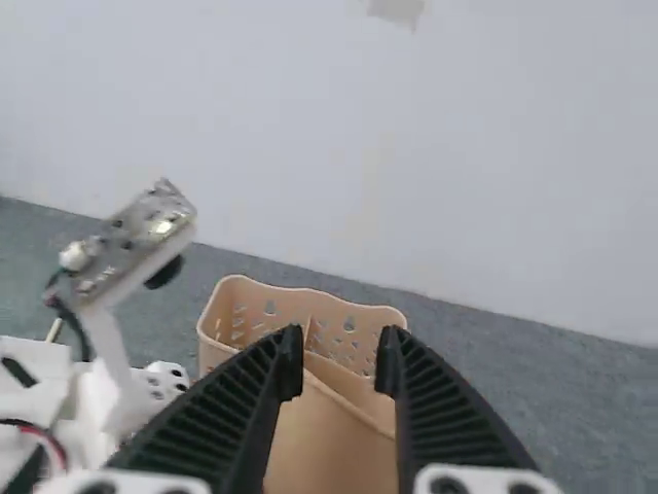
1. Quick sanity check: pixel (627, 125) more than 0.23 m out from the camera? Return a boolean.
True
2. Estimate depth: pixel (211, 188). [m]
0.62 m, roughly.
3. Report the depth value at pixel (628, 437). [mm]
Maybe 501 mm.
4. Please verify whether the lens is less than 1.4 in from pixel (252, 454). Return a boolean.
False
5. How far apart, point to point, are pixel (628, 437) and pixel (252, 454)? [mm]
The distance is about 555 mm.
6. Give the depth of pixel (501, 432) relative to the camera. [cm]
Roughly 8 cm.
